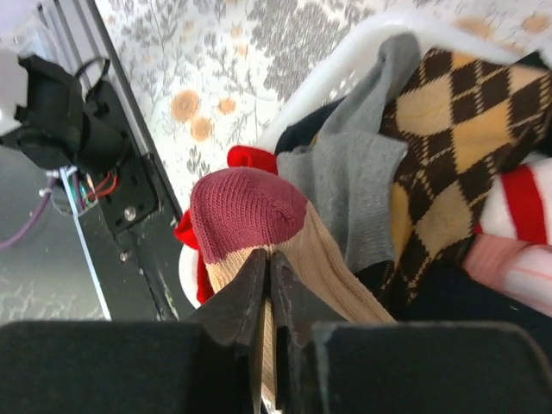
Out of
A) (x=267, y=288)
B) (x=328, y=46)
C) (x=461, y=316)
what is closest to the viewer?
(x=267, y=288)

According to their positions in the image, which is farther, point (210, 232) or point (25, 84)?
point (25, 84)

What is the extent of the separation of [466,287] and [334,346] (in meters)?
0.19

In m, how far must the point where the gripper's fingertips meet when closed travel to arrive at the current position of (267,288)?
0.04

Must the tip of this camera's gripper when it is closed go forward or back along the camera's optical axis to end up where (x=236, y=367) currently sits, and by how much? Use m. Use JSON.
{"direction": "back", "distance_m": 0.100}

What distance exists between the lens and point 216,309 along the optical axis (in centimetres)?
8.5

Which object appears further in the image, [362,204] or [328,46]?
[328,46]

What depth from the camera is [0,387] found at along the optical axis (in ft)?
0.10

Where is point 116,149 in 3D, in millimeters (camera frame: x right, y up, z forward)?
(-184, 66, 425)

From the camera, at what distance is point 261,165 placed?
0.804ft

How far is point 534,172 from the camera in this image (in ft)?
0.65

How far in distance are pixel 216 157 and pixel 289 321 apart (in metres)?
0.35

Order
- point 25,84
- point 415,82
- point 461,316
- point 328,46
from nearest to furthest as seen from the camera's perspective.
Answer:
point 461,316 → point 415,82 → point 25,84 → point 328,46

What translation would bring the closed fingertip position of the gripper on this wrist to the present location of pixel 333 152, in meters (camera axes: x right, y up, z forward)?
(0.036, 0.051, 0.065)

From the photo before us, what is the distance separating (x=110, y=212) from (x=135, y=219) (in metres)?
0.04

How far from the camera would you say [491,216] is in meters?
0.20

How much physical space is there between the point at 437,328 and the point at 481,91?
0.22m

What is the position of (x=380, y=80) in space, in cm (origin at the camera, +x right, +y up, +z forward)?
(6.0, 7.3, 21.6)

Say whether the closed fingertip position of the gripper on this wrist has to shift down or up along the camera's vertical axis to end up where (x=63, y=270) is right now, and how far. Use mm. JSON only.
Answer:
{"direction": "down", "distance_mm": 58}

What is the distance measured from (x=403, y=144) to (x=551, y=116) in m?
0.09

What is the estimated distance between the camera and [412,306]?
19.4 cm

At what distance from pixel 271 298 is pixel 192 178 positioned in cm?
33.0

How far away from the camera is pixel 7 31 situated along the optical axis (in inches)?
22.48

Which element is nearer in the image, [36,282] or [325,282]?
[325,282]

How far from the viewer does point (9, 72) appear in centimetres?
30.1

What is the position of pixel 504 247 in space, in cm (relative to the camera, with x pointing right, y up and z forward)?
(12.7, -2.3, 20.8)

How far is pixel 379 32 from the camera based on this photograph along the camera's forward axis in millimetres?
268
